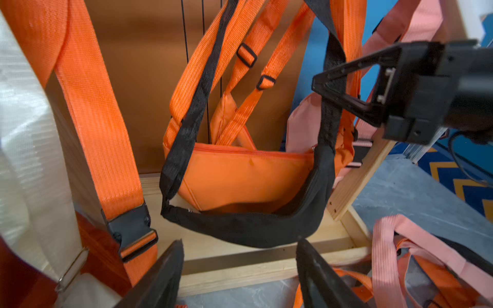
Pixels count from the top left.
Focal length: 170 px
Distance from the fingertips to the orange bag at (240, 176): 7.7 inches.
